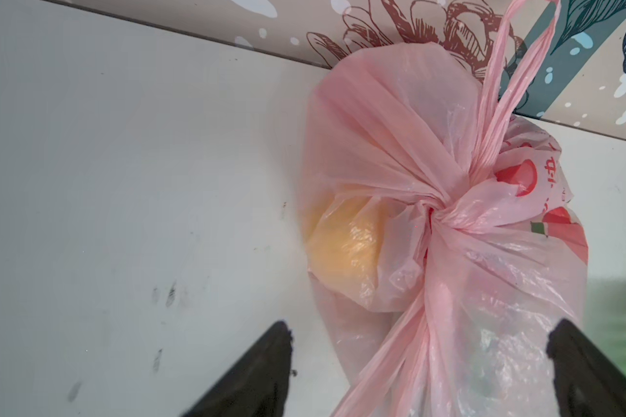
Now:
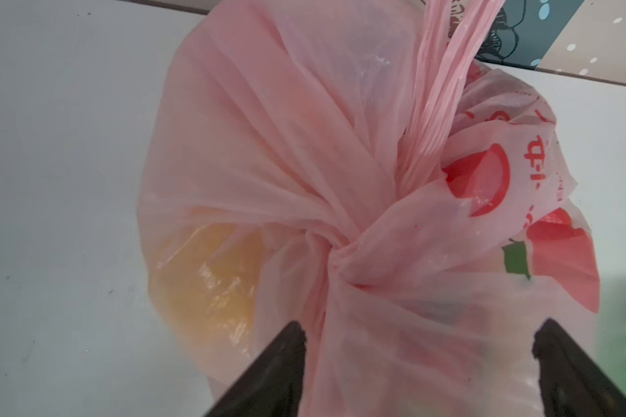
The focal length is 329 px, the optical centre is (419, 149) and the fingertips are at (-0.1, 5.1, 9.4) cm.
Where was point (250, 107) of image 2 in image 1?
[375, 128]
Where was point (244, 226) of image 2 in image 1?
[374, 199]
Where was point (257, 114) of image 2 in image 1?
[379, 133]
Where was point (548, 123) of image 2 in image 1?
[557, 151]
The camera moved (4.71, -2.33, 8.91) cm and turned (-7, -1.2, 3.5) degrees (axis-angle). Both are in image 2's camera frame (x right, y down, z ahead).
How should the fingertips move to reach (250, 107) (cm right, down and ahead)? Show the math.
Same point in image 1: (375, 128)
Lens distortion: small
Corrected for the turn = (375, 128) rotated by (7, 1.2, -3.5) degrees = (379, 90)
Parallax in x = 379 - 250 = 129 px
Pixels from centre = 379 - 419 = -40 px
Depth = (focal length * move right - pixels from centre * move ahead) / parallax = (329 * 4.71 - (-40) * 8.91) / 129 = (1549.59 - (-356.4)) / 129 = 1905.99 / 129 = 14.8 cm
Right of the camera = (x - centre x) * depth / focal length = (250 - 419) * 14.8 / 329 = -7.6 cm
Down from the camera = (y - centre y) * depth / focal length = (107 - 149) * 14.8 / 329 = -1.9 cm
Offset = (right, down, depth) - fingertips = (-7.6, -1.9, 14.8) - (-0.1, 5.1, 9.4) = (-7.5, -7.0, 5.4) cm
Between the fingers? no
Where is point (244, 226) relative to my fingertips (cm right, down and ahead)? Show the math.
Same point in image 1: (374, 199)
Lens distortion: small
Corrected for the turn = (374, 199) rotated by (7, 1.2, -3.5) degrees = (383, 161)
Parallax in x = 383 - 244 = 139 px
Pixels from centre = 383 - 419 = -36 px
Depth = (focal length * move right - pixels from centre * move ahead) / parallax = (329 * 4.71 - (-36) * 8.91) / 139 = (1549.59 - (-320.76)) / 139 = 1870.35 / 139 = 13.5 cm
Right of the camera: about -7.2 cm
Down from the camera: about 3.0 cm
Offset = (right, down, depth) - fingertips = (-7.2, 3.0, 13.5) - (-0.1, 5.1, 9.4) = (-7.1, -2.1, 4.1) cm
Between the fingers? no
